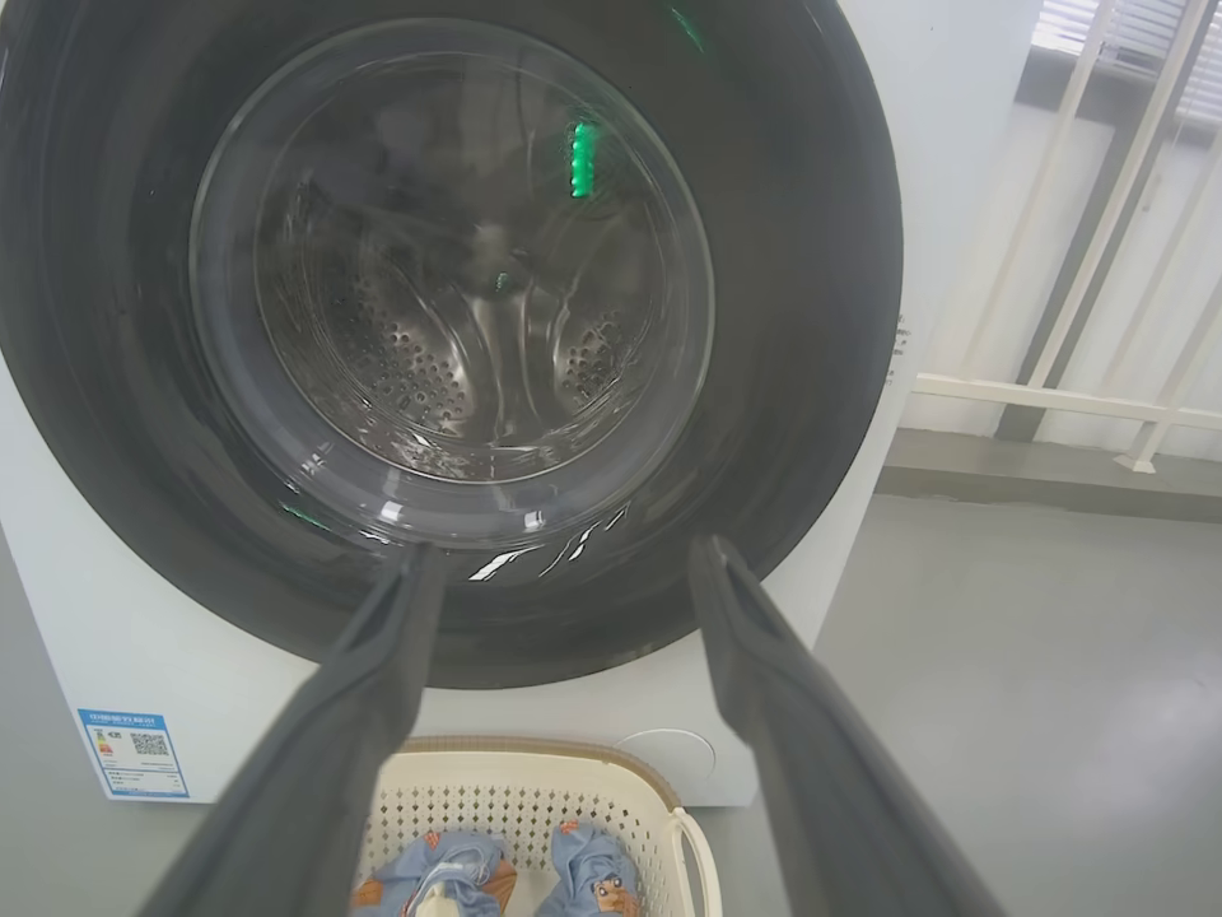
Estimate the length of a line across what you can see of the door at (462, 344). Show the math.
Real size ≈ 48.1 cm
Endpoints: (0, 344), (891, 344)
Apparent size = 891 − 0 = 891 px
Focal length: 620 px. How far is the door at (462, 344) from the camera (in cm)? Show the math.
Distance from the camera = focal length × real size ÷ apparent size = 620 × 48.1 ÷ 891 = 33.5 cm
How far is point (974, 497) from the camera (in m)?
1.400
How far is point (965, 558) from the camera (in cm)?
116.7
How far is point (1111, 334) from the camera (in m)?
1.393
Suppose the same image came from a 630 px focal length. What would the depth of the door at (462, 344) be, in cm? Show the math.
Distance from the camera = focal length × real size ÷ apparent size = 630 × 48.1 ÷ 891 = 34.0 cm
